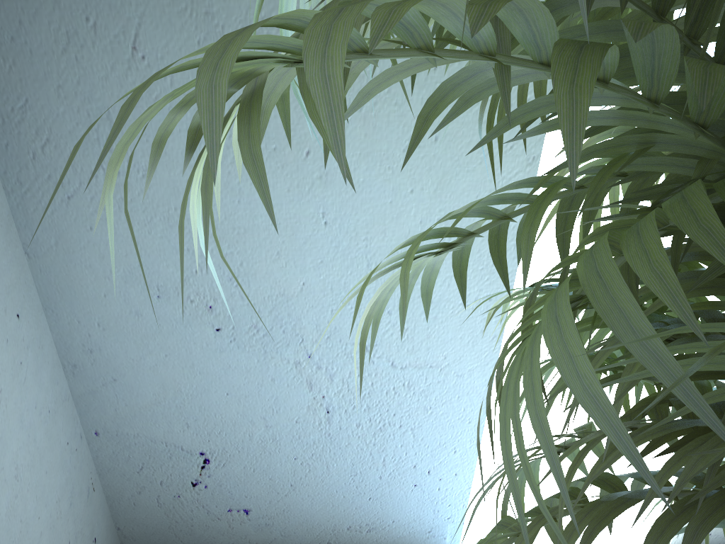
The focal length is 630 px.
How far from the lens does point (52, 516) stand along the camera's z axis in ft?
5.12

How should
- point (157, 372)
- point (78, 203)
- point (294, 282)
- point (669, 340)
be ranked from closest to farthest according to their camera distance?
point (669, 340) < point (78, 203) < point (294, 282) < point (157, 372)

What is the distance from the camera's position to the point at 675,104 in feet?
1.04

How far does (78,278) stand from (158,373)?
0.33 metres

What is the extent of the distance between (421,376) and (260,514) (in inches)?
29.8

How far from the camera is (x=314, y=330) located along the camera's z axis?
1.55 metres

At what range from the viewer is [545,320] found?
8.8 inches

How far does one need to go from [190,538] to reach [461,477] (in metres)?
0.91

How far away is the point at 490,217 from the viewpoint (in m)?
0.41

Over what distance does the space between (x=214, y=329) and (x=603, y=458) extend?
1.30m

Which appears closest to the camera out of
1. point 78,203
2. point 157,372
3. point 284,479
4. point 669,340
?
point 669,340

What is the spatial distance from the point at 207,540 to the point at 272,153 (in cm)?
140

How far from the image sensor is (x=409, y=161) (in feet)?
4.27

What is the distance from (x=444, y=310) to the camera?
5.02 ft

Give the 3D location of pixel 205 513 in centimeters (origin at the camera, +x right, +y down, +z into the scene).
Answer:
(-49, 76, 197)

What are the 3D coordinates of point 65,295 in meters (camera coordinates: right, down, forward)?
(-0.70, 0.06, 1.47)

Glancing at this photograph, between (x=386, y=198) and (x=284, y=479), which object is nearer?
(x=386, y=198)

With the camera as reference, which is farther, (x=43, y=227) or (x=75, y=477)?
(x=75, y=477)

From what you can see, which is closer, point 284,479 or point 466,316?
point 466,316

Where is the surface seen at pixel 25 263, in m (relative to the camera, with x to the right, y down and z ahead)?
(-0.76, -0.02, 1.41)

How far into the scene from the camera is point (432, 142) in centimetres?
128

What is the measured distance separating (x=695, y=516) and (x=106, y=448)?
175 centimetres

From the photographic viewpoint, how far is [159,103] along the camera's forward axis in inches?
8.5
